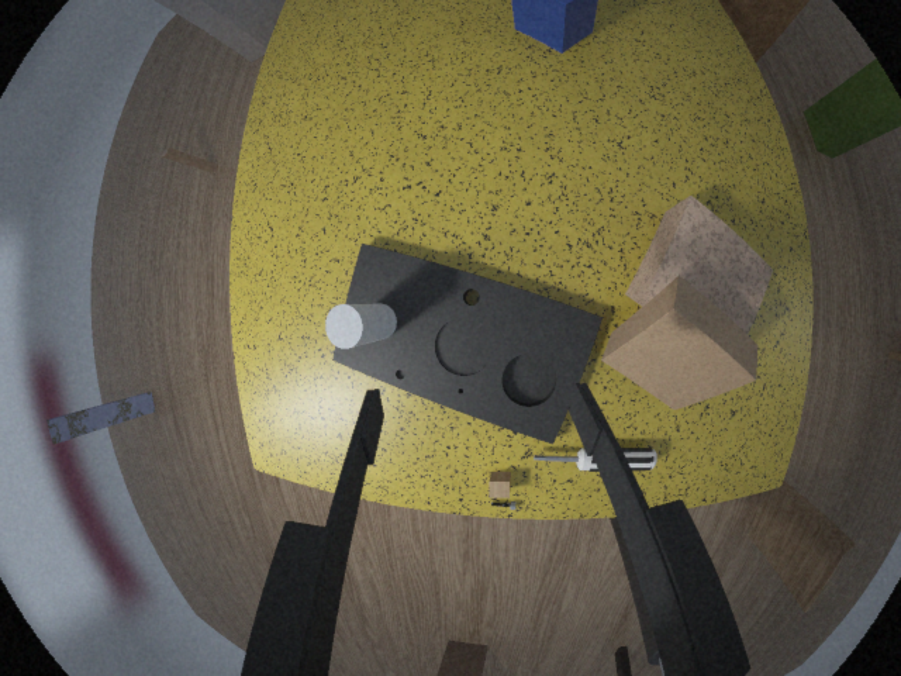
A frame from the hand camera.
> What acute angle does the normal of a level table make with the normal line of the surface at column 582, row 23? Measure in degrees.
90°
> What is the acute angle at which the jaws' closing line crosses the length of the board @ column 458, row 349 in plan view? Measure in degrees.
19°
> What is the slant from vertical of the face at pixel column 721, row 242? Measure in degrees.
90°
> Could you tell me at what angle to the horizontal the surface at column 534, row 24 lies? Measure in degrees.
90°
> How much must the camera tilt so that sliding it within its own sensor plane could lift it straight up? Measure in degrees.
75°
